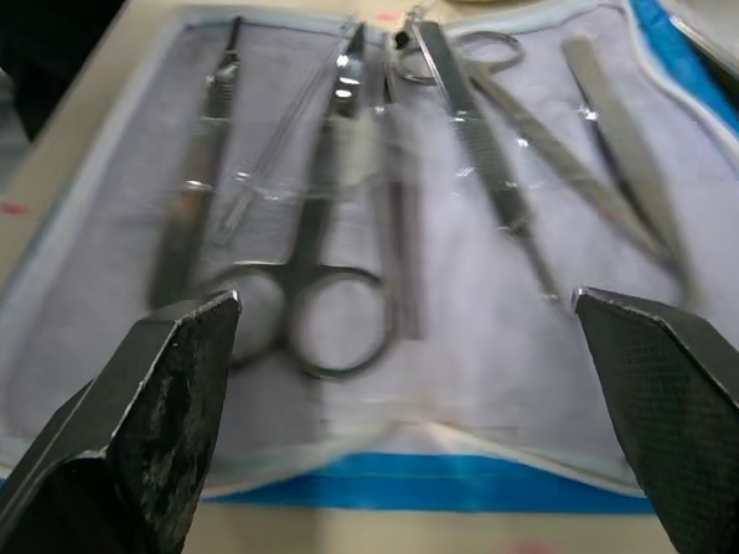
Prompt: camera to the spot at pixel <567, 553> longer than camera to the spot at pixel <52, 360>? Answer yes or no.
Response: no

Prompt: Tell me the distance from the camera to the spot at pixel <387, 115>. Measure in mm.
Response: It's about 144 mm away.

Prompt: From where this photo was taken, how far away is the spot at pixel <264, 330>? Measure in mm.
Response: Roughly 99 mm.

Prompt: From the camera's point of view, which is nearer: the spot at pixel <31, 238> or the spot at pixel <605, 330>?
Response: Looks like the spot at pixel <605, 330>.

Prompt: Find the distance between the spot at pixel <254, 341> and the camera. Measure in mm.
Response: The camera is 98 mm from the spot at pixel <254, 341>.

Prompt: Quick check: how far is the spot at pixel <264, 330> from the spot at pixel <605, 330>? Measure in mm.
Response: Around 66 mm.

